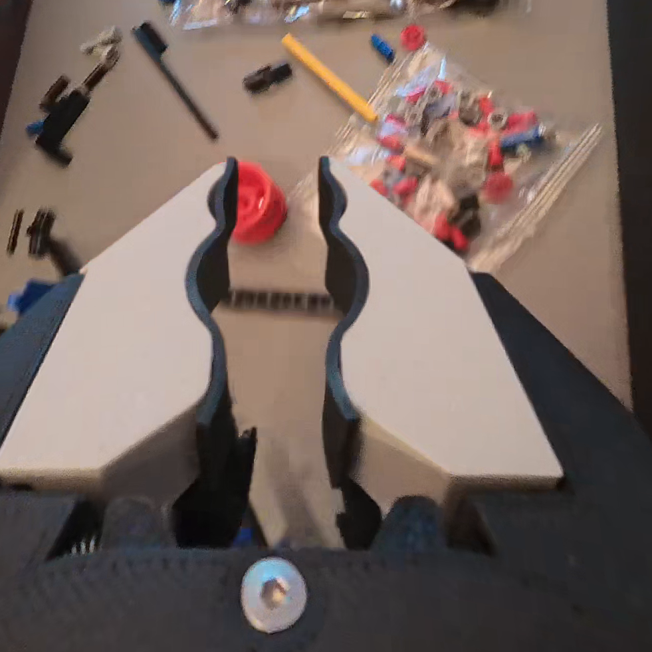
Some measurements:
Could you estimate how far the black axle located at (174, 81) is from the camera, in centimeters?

About 25 centimeters

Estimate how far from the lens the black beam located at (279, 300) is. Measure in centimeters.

About 22 centimeters

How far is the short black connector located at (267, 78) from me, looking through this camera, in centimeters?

About 23 centimeters

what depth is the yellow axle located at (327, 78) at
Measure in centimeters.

About 22 centimeters

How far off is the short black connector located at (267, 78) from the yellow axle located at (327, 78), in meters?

About 0.03 meters

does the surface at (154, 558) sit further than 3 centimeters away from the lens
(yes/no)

Yes

